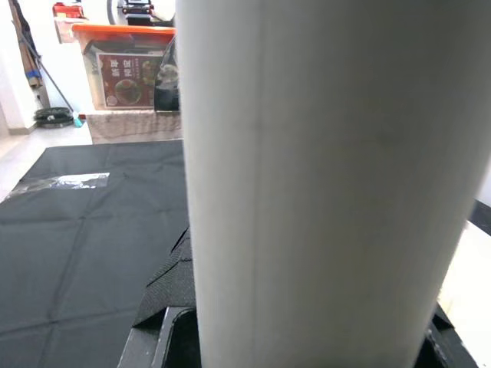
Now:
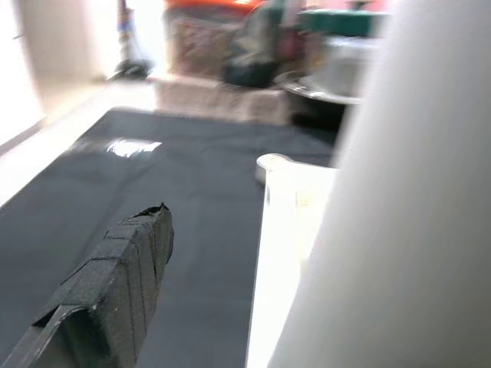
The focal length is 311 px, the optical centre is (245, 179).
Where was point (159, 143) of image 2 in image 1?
[111, 171]
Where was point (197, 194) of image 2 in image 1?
[164, 208]
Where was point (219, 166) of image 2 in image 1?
[179, 180]
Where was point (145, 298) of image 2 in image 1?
on the gripper
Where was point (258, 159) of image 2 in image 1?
hidden
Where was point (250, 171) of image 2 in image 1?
hidden
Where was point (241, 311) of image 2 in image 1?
hidden
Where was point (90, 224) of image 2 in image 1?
[58, 260]
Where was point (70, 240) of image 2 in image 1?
[40, 280]
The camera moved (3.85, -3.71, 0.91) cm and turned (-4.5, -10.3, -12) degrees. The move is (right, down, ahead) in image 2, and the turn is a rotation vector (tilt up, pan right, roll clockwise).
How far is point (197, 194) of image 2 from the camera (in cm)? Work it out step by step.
Match in image 1: (164, 208)
Lens distortion: small
Without the rotation = (164, 208) rotated by (4.5, 10.3, 12) degrees = (220, 172)
Disparity in x = 220 − 197 = 23 px
Pixels from centre = 220 − 245 = -25 px
Depth = (focal length × move right − pixels from centre × move ahead) ÷ disparity = (311 × 3.85 − (-25) × 0.91) ÷ 23 = (1197.35 − (-22.75)) ÷ 23 = 1220.1 ÷ 23 = 53.0 cm
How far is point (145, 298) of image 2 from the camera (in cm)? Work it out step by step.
Match in image 1: it moves with the camera, so can't triangulate
Depth by eye ≈ 8.3 cm
